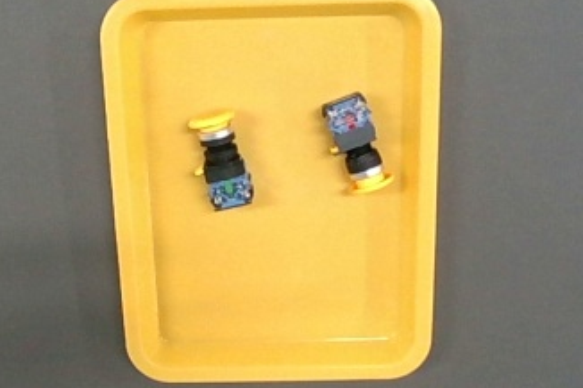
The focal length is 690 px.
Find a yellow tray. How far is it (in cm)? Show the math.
Location: (304, 283)
Endpoints: (114, 187), (436, 180)
Apparent span = √((436 − 114)² + (187 − 180)²) = 322 px
Physical span ≈ 26.5 cm
Depth = focal length × physical span / apparent span = 690 × 26.5 / 322 = 56.8 cm
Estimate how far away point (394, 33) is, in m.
0.56
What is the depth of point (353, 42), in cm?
56.5
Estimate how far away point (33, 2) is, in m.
0.57
